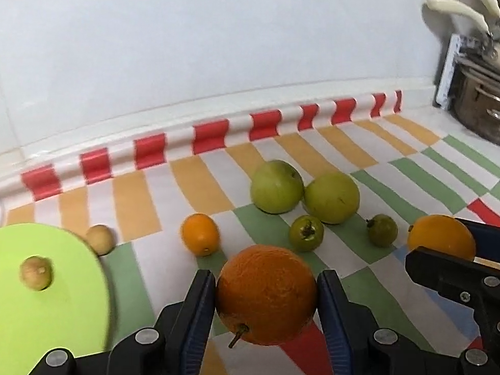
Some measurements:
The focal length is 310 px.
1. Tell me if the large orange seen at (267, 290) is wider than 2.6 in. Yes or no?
No
